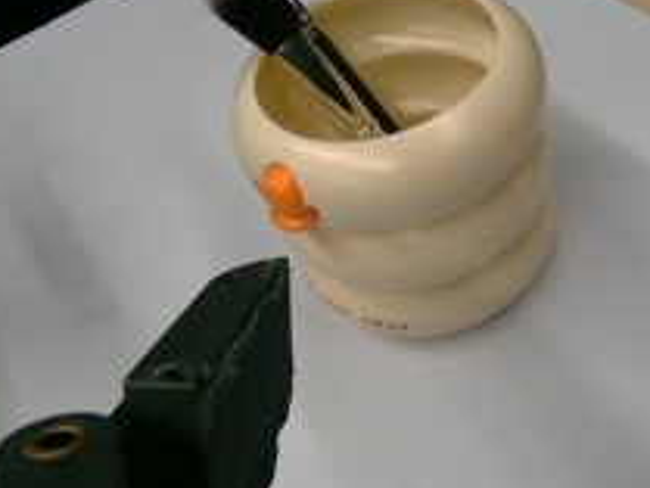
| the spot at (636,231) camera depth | 25.6 cm. |
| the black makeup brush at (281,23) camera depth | 21.9 cm. |
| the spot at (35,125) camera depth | 42.6 cm. |
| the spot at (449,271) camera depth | 21.8 cm. |
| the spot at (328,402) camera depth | 25.5 cm. |
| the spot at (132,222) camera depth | 34.9 cm. |
